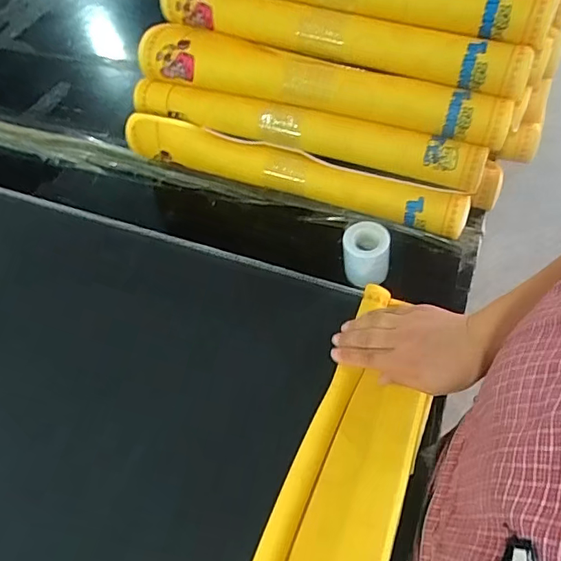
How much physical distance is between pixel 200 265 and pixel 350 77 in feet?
1.041

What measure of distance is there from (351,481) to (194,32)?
0.610 meters

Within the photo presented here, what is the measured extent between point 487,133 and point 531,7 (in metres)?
0.143

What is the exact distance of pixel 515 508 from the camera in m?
0.216

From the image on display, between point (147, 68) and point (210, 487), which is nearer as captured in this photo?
point (210, 487)

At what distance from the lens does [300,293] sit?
59.3cm

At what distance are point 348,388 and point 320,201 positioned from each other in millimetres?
289

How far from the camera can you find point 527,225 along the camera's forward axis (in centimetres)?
164.3

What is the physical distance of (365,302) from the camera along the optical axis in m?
0.550

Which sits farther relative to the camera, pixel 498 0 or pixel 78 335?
pixel 78 335

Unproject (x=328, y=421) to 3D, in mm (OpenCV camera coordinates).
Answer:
(51, 144, 491)

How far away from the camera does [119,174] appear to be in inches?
31.57

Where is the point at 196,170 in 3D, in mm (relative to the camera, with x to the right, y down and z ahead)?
(-125, -169, 740)

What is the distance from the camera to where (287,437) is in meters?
0.544

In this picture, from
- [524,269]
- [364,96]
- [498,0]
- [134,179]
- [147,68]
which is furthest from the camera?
[524,269]

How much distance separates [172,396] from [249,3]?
0.530m

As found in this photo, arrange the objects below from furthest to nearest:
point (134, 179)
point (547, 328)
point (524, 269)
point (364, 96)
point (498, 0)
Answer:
1. point (524, 269)
2. point (134, 179)
3. point (364, 96)
4. point (498, 0)
5. point (547, 328)

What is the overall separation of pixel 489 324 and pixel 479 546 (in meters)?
0.250

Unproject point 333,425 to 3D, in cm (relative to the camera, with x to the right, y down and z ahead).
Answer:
(5.6, 14.7, 48.9)

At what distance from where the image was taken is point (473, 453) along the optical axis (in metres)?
0.294

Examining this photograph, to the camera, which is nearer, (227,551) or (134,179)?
(227,551)

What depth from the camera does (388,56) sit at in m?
0.587

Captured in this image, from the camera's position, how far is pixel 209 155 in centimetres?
71.3
